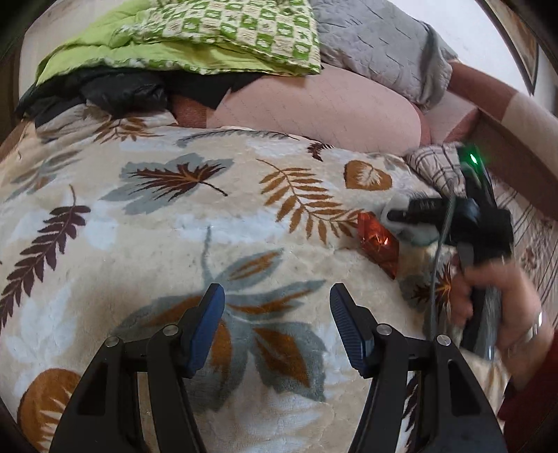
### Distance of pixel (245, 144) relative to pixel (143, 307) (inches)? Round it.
roughly 12 in

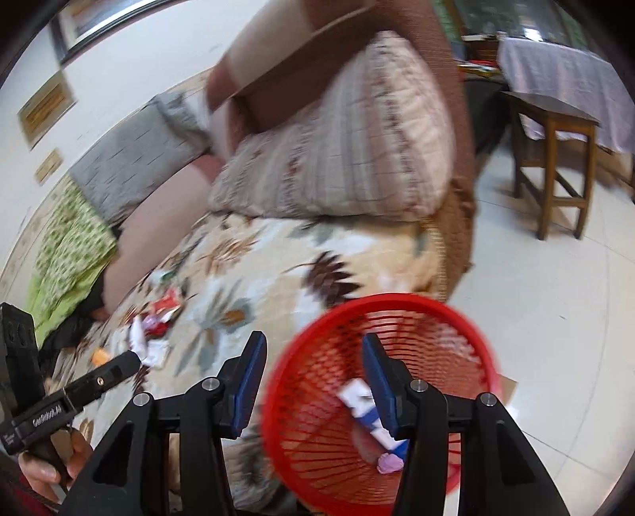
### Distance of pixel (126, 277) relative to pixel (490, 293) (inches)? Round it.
roughly 48 in

